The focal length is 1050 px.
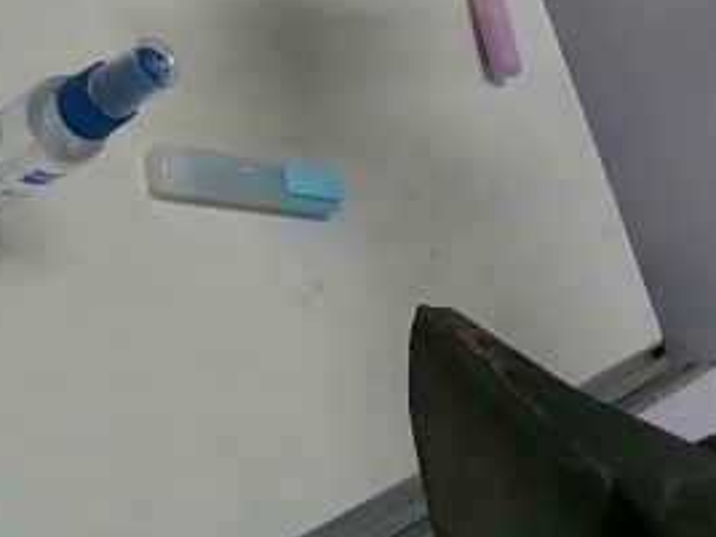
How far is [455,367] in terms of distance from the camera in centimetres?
12.7

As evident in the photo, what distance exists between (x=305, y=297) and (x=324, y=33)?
0.160 metres

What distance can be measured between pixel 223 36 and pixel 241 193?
0.090 metres

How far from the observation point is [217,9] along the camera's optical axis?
1.746 feet

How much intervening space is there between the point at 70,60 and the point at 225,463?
0.634 feet

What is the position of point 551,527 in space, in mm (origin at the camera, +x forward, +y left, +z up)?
(96, -16, -22)

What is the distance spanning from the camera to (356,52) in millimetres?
611

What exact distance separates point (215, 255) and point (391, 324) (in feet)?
0.407

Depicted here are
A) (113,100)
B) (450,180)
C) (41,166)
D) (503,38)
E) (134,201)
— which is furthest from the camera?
(503,38)

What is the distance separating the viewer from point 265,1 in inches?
22.11

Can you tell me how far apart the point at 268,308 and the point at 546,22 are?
38.6cm

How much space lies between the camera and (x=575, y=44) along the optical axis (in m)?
0.840

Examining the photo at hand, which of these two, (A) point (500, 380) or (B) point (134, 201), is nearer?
(A) point (500, 380)

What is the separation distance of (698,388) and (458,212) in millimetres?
269

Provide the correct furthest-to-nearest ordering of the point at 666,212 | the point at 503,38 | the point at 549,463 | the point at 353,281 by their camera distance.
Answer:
1. the point at 666,212
2. the point at 503,38
3. the point at 353,281
4. the point at 549,463

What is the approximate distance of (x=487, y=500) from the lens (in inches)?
4.50

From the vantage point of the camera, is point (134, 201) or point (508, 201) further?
point (508, 201)

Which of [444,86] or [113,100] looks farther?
[444,86]

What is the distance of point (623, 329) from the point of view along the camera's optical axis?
759 millimetres

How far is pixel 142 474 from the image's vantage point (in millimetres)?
433

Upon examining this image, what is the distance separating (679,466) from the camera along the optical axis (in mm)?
94

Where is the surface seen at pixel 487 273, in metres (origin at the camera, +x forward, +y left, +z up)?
(0.654, -0.076, -0.002)

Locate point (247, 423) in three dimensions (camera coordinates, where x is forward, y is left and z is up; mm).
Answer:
(483, 51, -70)
